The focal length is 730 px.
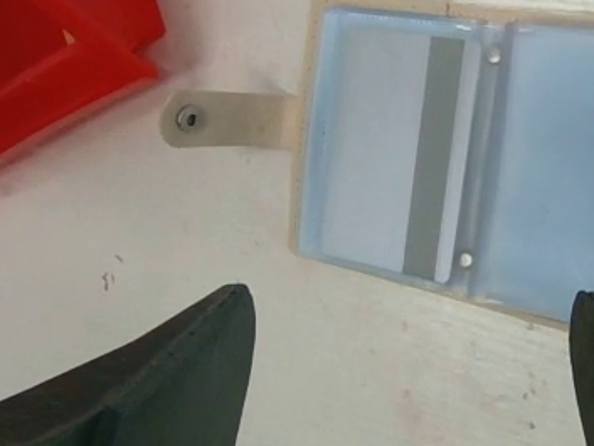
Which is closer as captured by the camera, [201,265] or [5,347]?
[201,265]

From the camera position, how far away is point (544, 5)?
9.15 inches

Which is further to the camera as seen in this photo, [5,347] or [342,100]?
[5,347]

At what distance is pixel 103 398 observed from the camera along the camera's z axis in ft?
0.299

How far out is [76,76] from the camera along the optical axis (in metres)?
0.311

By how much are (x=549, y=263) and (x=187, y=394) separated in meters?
0.162

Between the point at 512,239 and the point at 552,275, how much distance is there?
0.72 inches

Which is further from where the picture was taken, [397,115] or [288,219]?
[288,219]

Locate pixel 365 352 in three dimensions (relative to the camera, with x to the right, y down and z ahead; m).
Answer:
(0.028, 0.052, 0.293)

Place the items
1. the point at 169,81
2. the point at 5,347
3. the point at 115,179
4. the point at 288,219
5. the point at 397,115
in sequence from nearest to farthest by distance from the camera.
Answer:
the point at 397,115 → the point at 288,219 → the point at 169,81 → the point at 115,179 → the point at 5,347

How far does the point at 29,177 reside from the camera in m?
0.402

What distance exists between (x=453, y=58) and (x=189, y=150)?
135 millimetres

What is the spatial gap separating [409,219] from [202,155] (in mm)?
107

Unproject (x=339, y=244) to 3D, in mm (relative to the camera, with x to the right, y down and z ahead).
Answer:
(17, 8, 285)

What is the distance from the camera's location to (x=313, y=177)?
28.5cm

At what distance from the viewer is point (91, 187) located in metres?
0.375

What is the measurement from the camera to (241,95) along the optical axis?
0.293m

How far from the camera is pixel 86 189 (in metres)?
0.378

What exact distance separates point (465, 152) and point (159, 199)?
0.156 m

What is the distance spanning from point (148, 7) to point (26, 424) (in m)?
0.270

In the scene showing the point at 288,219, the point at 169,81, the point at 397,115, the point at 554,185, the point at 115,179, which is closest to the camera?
the point at 554,185

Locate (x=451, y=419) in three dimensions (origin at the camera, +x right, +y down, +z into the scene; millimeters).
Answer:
(59, 75, 274)

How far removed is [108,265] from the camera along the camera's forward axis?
0.376m
